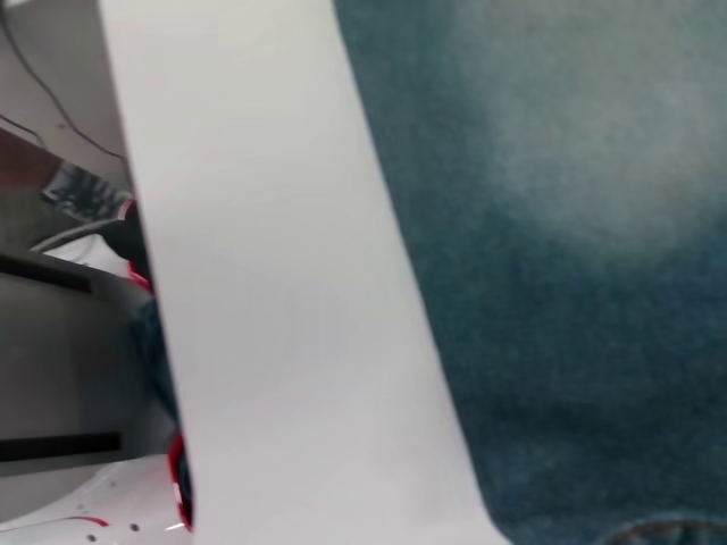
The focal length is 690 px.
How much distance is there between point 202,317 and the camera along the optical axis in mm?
246

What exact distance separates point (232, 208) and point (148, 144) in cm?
4.5

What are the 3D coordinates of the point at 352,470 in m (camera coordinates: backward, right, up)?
(-0.224, -0.006, -0.064)

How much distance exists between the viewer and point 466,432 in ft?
0.708

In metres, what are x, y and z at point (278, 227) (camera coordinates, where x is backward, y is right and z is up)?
(-0.244, -0.033, 0.017)

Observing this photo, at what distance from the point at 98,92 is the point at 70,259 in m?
0.203

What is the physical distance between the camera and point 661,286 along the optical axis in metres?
0.206

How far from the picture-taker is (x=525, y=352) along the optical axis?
0.213 metres

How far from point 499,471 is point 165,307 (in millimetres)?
130

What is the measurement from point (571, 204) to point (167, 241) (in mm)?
143

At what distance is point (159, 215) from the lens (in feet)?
0.844

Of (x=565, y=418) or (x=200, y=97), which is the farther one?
(x=200, y=97)

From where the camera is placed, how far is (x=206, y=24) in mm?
266

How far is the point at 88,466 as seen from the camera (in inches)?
21.13

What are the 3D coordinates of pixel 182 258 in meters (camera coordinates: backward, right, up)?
(-0.252, -0.069, 0.006)

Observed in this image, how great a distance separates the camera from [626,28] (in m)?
0.220

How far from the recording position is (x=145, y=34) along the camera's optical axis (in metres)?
0.273

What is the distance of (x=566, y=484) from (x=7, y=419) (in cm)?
39.9

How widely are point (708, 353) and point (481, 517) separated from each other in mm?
83
